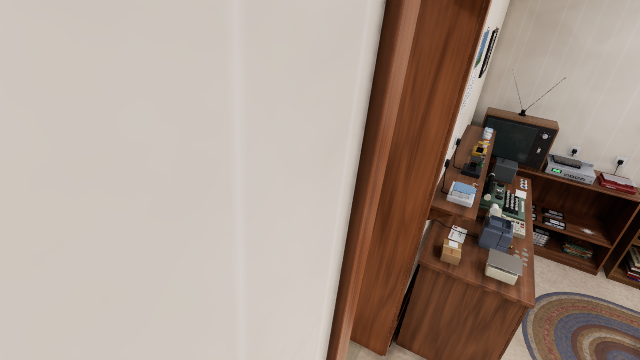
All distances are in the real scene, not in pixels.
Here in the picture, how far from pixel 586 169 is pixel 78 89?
374.1 cm

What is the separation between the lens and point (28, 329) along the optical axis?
0.475 ft

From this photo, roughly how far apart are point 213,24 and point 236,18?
0.73 inches

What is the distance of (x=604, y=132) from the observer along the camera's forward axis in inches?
123.32

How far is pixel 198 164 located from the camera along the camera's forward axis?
0.20m

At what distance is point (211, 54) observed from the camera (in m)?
0.19

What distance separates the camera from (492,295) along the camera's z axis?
1858mm

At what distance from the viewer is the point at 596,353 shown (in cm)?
242.2

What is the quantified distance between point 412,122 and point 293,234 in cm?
131.4

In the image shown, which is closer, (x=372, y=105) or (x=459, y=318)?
(x=372, y=105)

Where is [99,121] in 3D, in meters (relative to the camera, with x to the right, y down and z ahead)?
(-0.091, -0.024, 0.145)

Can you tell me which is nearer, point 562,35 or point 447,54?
point 447,54

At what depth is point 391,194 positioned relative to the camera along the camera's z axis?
175.2cm

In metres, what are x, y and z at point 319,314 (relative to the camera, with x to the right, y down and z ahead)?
(-0.001, 0.213, 0.554)

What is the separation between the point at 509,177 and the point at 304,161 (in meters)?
3.01

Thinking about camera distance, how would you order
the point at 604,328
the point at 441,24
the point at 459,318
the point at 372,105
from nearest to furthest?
the point at 372,105 → the point at 441,24 → the point at 459,318 → the point at 604,328

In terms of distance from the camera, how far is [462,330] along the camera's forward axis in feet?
6.68

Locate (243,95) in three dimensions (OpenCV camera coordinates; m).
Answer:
(-0.049, -0.054, 0.222)

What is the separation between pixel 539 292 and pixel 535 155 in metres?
1.16

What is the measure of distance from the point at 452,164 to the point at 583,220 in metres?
2.01

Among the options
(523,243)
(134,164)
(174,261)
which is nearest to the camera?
(134,164)

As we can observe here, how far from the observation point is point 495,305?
187.2 centimetres
